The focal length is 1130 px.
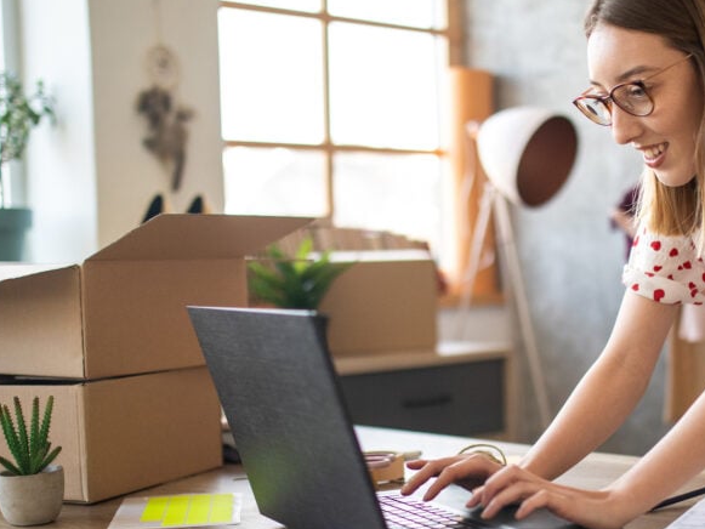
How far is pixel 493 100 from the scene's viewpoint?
4.68 meters

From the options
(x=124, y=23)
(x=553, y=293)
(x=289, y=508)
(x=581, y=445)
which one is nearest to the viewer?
(x=289, y=508)

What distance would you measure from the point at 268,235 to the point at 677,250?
55 centimetres

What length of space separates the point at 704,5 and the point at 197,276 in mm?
749

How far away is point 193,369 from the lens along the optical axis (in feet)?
5.05

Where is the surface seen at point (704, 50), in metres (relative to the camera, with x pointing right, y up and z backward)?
(0.39, 0.24, -1.23)

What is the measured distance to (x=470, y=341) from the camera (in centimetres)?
444

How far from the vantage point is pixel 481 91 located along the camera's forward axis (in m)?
4.59

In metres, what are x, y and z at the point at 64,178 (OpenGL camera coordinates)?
(-0.77, 0.23, -3.10)

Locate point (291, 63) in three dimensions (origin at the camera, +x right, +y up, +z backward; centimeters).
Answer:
(-22, 74, -418)

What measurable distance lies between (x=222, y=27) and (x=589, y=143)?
1.45m

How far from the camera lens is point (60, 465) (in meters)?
1.35

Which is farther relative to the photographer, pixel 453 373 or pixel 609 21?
pixel 453 373

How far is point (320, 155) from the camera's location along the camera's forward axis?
4.25m

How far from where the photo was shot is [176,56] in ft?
10.6

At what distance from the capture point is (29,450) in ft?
4.12

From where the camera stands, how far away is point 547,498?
3.29ft

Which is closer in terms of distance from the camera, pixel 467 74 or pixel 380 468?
pixel 380 468

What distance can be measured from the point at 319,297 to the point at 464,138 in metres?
1.84

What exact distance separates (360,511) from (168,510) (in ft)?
1.36

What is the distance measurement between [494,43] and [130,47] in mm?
1944

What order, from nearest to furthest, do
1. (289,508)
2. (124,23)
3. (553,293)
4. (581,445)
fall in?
(289,508) → (581,445) → (124,23) → (553,293)

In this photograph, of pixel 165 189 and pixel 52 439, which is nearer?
pixel 52 439
